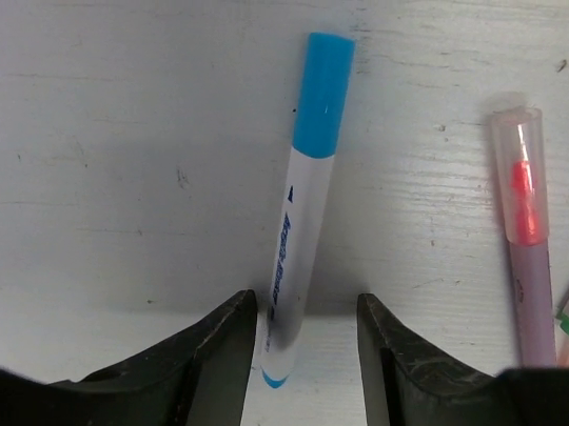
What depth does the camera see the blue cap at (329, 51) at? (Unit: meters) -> 0.103 m.
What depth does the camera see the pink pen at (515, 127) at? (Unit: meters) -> 0.111 m.
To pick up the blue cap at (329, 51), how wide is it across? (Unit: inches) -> 0.5 in.
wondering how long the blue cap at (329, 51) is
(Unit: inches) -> 1.3 in.
